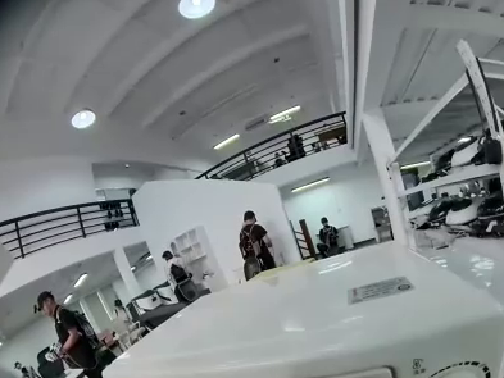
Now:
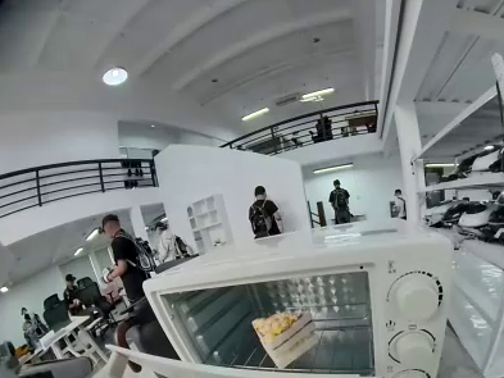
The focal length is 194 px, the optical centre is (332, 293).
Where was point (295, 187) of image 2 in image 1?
[276, 209]
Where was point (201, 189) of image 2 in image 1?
[182, 222]
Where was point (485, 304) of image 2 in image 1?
[484, 299]
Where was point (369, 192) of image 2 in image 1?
[349, 203]
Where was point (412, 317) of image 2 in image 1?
out of view
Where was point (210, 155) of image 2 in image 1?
[187, 188]
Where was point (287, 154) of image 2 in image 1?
[263, 177]
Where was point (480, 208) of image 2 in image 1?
[465, 203]
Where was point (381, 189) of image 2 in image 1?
[360, 198]
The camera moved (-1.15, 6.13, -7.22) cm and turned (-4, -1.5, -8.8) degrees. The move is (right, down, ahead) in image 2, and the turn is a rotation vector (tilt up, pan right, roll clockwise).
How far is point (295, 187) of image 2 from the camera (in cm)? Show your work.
In image 1: (276, 209)
Lens distortion: too large to triangulate
Depth: about 337.1 cm
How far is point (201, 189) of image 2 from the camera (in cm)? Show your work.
In image 1: (182, 222)
Lens distortion: too large to triangulate
Depth: about 351.4 cm
